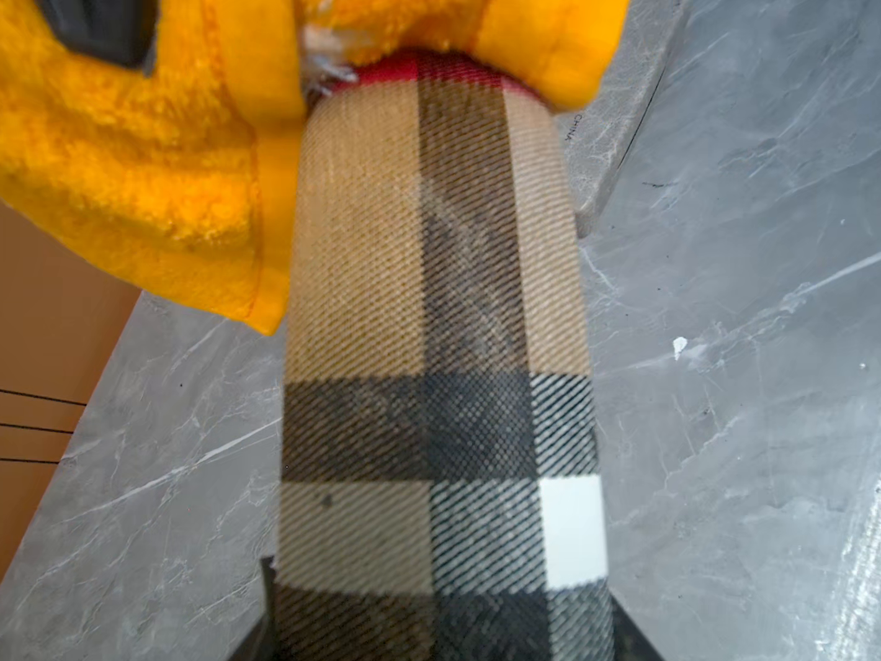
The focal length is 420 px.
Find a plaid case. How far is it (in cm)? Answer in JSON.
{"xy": [432, 322], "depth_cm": 7.0}
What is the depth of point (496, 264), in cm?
7.4
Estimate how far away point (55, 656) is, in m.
0.418
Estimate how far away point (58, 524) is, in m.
0.470
